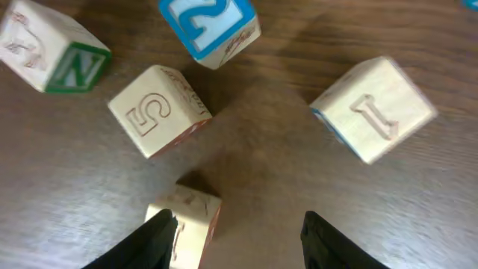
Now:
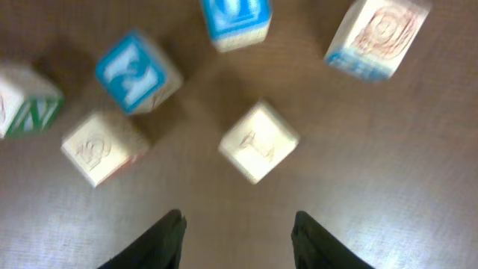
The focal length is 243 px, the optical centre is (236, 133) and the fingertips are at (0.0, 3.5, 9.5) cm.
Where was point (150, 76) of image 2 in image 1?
[232, 10]
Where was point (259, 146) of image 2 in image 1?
[378, 112]
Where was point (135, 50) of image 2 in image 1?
out of view
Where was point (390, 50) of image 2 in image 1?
out of view
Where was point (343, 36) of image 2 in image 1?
out of view
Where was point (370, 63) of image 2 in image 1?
out of view
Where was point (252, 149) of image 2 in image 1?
[367, 116]
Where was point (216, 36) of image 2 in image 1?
out of view
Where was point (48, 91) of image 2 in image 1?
[95, 42]
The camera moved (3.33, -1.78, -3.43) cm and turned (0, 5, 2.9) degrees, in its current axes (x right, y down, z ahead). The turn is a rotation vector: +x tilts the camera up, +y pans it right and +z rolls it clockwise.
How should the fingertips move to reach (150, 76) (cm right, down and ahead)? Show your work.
Match in image 1: (232, 10)
Lens distortion: small
With the camera's turn undone = (232, 10) rotated by (0, -5, -2.9) degrees = (204, 10)
Parallax in y = 10 - 76 = -66 px
Pixels from centre = 10 - 133 = -123 px
Depth = (focal length × move down - pixels from centre × move ahead) / parallax = (243 × (-1.78) - (-123) × (-3.43)) / (-66) = (-432.54 - 421.89) / (-66) = -854.43 / (-66) = 12.9 cm
Right of the camera = (x - centre x) × depth / focal length = (150 - 236) × 12.9 / 243 = -4.6 cm
Down from the camera = (y - centre y) × depth / focal length = (76 - 133) × 12.9 / 243 = -3.0 cm
From the fingertips = (right, down, depth) - fingertips = (-4.6, -3.0, 12.9) - (0.0, 3.5, 9.5) = (-4.6, -6.5, 3.4) cm
Is that point where the fingertips would close? no
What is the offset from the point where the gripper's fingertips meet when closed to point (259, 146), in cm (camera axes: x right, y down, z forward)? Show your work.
Match in image 1: (378, 112)
Lens distortion: small
With the camera's turn undone = (378, 112) rotated by (0, -5, -2.9) degrees = (350, 107)
Parallax in x = 350 - 259 = 91 px
Pixels from centre = 350 - 236 = 114 px
Depth = (focal length × move right - pixels from centre × move ahead) / parallax = (243 × 3.33 - 114 × (-3.43)) / 91 = (809.19 - (-391.02)) / 91 = 1200.21 / 91 = 13.2 cm
Right of the camera = (x - centre x) × depth / focal length = (259 - 236) × 13.2 / 243 = 1.2 cm
Down from the camera = (y - centre y) × depth / focal length = (146 - 133) × 13.2 / 243 = 0.7 cm
From the fingertips = (right, down, depth) - fingertips = (1.2, 0.7, 13.2) - (0.0, 3.5, 9.5) = (1.2, -2.8, 3.7) cm
Is that point where the fingertips would close? no
